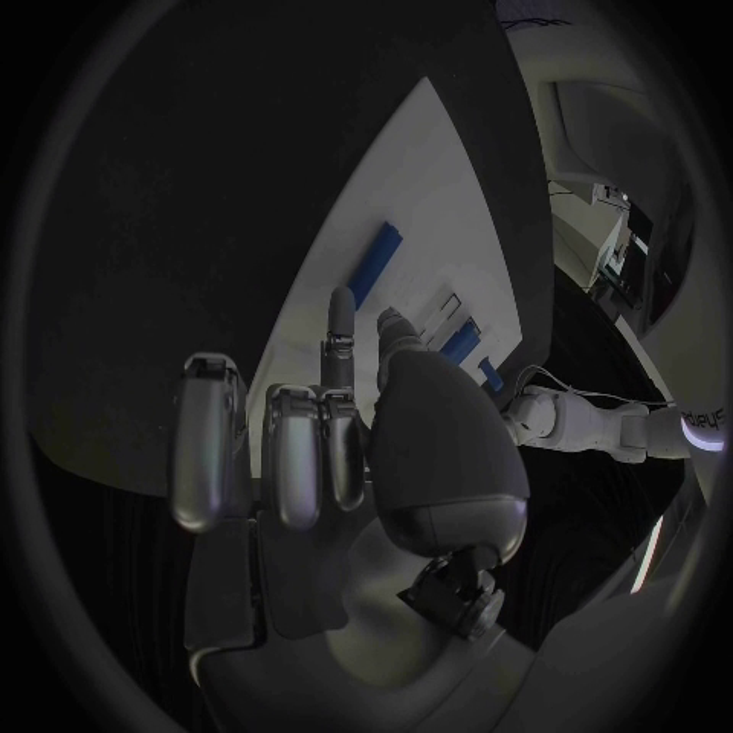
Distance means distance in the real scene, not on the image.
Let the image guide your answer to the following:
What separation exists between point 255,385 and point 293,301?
7.4cm

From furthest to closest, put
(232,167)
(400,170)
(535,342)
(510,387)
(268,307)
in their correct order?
(510,387) → (535,342) → (268,307) → (400,170) → (232,167)

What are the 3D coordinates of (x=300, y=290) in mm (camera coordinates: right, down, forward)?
(-42, -41, 133)

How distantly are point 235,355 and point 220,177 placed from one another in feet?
0.343

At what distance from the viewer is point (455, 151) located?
10.1 cm

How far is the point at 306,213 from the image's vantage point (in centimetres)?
10.4

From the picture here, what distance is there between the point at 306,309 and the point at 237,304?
49mm

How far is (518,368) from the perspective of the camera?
0.424m

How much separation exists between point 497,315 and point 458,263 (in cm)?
12.0

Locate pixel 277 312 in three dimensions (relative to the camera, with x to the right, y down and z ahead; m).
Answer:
(-0.060, -0.030, 0.136)

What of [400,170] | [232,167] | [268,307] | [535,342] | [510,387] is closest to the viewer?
[232,167]

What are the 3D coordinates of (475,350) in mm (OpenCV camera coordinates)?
(159, -17, 261)

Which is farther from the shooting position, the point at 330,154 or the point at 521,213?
the point at 521,213

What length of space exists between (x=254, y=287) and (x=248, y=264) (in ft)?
0.045

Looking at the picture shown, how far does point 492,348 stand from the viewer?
286 millimetres

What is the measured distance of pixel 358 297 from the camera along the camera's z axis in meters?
0.134

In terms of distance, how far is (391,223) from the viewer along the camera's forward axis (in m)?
0.123

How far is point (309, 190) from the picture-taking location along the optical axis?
0.315 feet

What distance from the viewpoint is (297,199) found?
0.318 feet

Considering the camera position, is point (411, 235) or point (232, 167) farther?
point (411, 235)

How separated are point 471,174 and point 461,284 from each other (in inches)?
3.32

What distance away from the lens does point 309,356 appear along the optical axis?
0.170 meters

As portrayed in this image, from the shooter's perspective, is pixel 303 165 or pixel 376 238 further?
pixel 376 238
